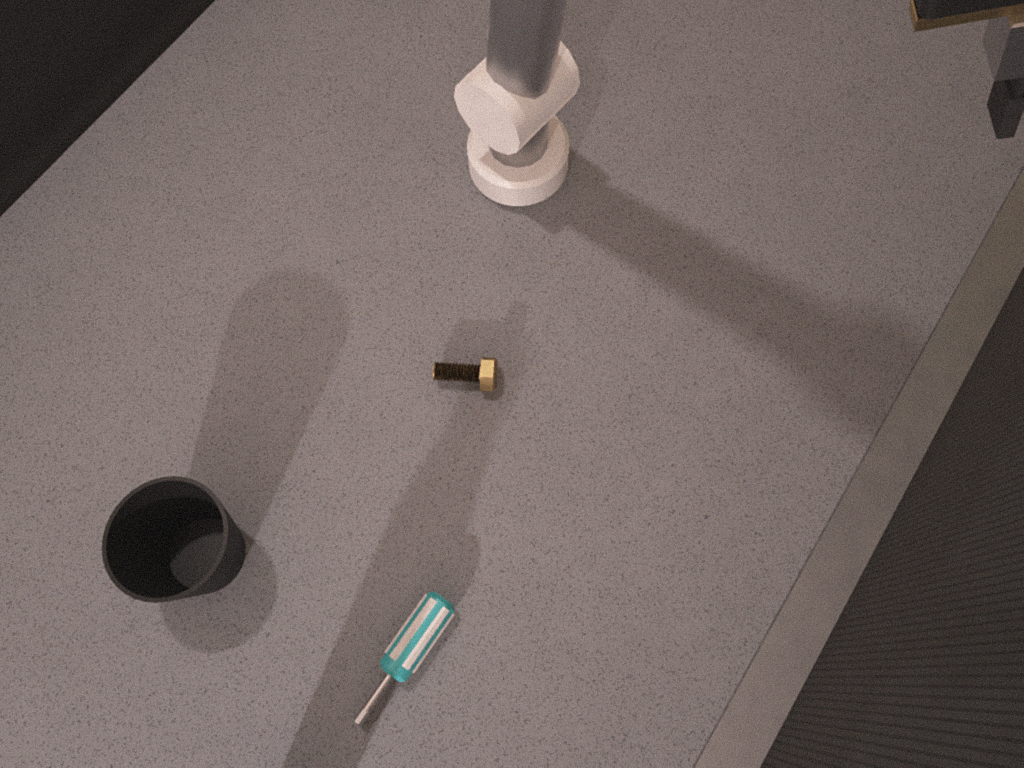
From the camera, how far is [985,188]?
727 mm

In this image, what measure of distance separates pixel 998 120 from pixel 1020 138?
1.539 feet

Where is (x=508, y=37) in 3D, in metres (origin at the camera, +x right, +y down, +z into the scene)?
(-0.002, -0.232, 0.555)

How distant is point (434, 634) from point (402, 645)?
24 mm

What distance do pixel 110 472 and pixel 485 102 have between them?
0.410 meters

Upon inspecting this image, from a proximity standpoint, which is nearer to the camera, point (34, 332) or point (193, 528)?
point (193, 528)

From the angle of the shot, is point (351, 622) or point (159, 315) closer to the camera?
point (351, 622)

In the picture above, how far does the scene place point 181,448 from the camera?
0.660 m

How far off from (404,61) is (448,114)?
0.245 feet

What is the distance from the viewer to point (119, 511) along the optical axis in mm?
567

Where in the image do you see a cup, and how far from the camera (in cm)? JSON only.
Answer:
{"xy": [171, 542], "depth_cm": 62.9}

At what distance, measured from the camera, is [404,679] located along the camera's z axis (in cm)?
58.2

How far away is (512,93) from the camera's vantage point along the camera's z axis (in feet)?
2.003

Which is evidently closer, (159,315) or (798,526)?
(798,526)

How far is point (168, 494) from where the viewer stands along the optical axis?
0.590m

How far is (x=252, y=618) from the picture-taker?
615 millimetres

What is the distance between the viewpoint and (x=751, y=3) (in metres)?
0.800

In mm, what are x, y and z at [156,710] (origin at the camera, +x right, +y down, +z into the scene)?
(-255, 234, 594)
